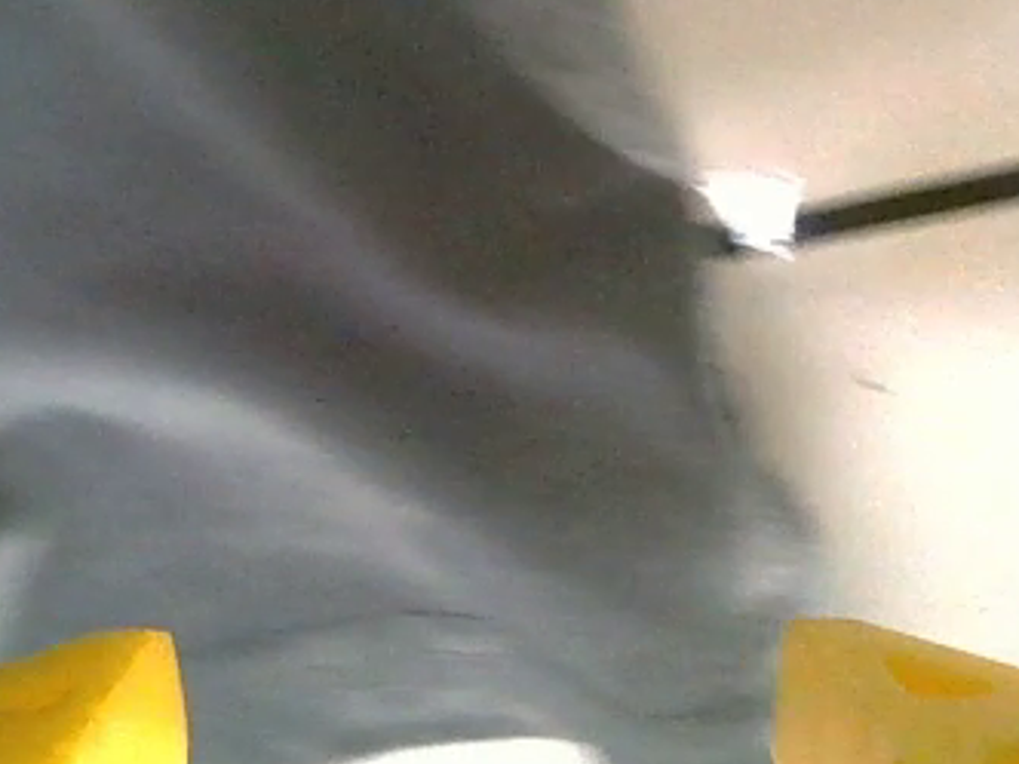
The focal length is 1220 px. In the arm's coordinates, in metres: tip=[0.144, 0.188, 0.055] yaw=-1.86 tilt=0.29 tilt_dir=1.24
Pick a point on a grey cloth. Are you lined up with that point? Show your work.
Grey cloth: pixel (72, 158)
Going straight down, the gripper lands at: (588, 383)
Offset right in the picture ~ -0.058 m
Offset up in the picture ~ 0.021 m
Picture right, in the arm's axes = (cos(yaw), sin(yaw)) = (cos(-1.86), sin(-1.86)) = (-0.285, -0.958)
Picture up, in the arm's axes = (-sin(yaw), cos(yaw)) = (0.958, -0.285)
Move = offset right * picture right + offset up * picture up = -0.058 * (-0.285, -0.958) + 0.021 * (0.958, -0.285) = (0.037, 0.050) m
Goal = tip + move = (0.144, 0.188) + (0.037, 0.050) = (0.181, 0.238) m
Length of the move = sqrt(0.037**2 + 0.050**2) = 0.062 m
Lined up (within 0.02 m)? 0.062 >= 0.02, so no
